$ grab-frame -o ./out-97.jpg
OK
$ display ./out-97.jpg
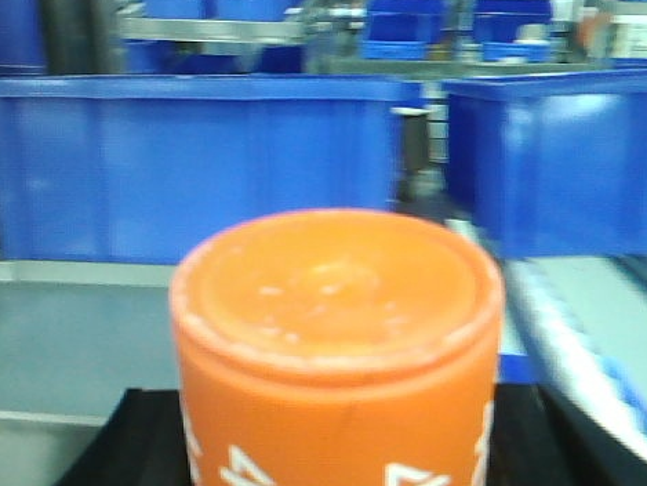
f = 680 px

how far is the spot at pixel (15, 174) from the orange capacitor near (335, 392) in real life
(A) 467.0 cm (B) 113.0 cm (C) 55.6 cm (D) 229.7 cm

C

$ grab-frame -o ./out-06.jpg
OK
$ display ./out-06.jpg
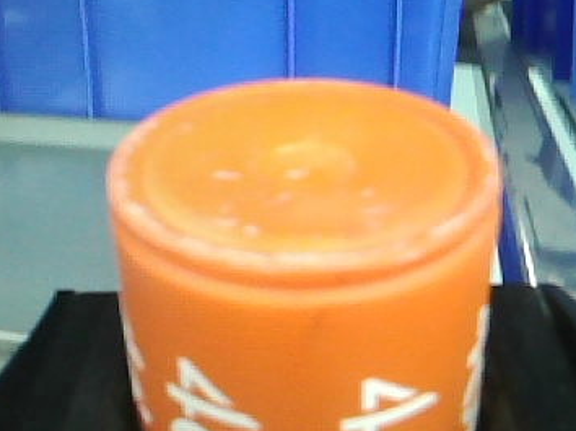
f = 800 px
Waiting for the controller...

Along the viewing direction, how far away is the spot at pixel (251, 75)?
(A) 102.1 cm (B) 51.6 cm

B

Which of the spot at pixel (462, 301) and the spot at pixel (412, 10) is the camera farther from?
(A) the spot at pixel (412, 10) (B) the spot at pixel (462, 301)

A

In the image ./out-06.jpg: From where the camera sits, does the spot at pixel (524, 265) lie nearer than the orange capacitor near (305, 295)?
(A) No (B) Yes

A

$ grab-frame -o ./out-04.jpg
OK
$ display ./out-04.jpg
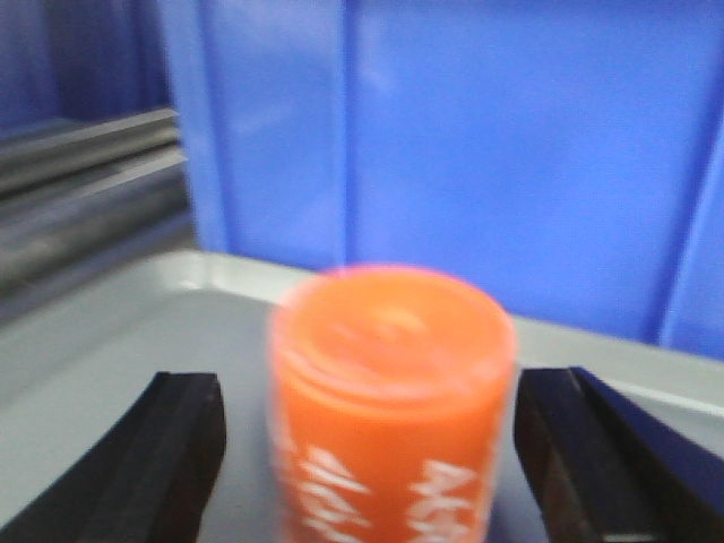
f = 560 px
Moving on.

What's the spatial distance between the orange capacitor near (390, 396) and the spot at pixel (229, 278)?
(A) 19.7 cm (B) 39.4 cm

A

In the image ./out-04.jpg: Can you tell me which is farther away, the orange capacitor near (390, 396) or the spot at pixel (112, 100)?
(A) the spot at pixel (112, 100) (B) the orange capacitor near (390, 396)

A

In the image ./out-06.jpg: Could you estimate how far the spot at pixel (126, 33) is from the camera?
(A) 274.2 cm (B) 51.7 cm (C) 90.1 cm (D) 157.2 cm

B

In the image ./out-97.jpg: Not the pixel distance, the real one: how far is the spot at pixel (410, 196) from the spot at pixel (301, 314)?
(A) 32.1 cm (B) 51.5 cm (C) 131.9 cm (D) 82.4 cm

D

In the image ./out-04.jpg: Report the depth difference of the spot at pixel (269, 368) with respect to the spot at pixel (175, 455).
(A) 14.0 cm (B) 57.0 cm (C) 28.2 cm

A

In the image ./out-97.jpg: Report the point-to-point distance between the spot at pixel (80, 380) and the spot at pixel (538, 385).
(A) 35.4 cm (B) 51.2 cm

A

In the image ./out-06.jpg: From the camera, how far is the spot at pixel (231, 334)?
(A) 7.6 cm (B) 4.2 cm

A

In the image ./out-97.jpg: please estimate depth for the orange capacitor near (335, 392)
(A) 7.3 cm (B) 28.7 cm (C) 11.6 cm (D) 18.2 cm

A

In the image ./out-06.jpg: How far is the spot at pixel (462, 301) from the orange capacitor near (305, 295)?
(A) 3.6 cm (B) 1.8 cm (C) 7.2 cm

B

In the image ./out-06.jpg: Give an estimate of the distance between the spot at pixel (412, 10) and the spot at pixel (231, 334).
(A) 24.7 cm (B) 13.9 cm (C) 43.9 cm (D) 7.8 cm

C

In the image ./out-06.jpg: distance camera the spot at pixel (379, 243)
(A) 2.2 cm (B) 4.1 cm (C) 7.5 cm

C

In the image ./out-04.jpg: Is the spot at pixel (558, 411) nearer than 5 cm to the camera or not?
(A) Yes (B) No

B

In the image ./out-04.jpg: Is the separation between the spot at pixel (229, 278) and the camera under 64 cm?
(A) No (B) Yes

B

